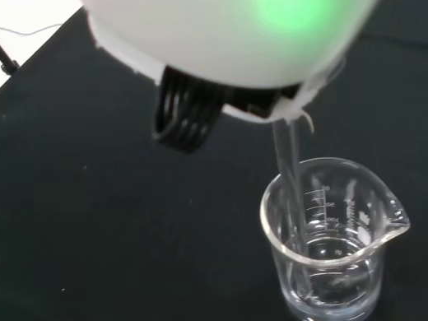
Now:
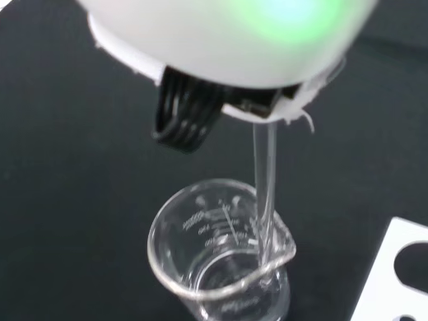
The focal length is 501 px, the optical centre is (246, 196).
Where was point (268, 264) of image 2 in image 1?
[386, 235]
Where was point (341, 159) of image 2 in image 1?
[419, 154]
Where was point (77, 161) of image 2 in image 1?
[153, 157]
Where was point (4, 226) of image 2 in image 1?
[84, 217]
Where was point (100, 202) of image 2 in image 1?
[178, 194]
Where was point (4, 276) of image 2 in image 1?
[86, 264]
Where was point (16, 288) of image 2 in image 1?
[99, 275]
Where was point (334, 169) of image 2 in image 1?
[413, 164]
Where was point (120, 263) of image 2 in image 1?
[202, 252]
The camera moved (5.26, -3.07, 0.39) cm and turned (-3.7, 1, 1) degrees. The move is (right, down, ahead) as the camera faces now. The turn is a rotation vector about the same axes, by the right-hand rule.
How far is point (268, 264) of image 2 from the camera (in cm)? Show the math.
Match in image 1: (386, 235)
Lens distortion: small
With the camera's turn undone = (386, 235) rotated by (3.7, -1, -1) degrees = (377, 200)
Shift in x = 377 - 268 = 109 px
Pixels from centre = 377 - 246 = 131 px
Depth = (focal length * move right - pixels from centre * move ahead) / shift = (501 * 5.26 - 131 * 0.39) / 109 = (2635.26 - 51.09) / 109 = 2584.17 / 109 = 23.7 cm
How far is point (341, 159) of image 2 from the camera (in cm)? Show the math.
Match in image 1: (419, 154)
Lens distortion: small
With the camera's turn undone = (419, 154) rotated by (3.7, -1, -1) degrees = (410, 119)
Shift in x = 410 - 341 = 69 px
Pixels from centre = 410 - 246 = 164 px
Depth = (focal length * move right - pixels from centre * move ahead) / shift = (501 * 5.26 - 164 * 0.39) / 69 = (2635.26 - 63.96) / 69 = 2571.3 / 69 = 37.3 cm
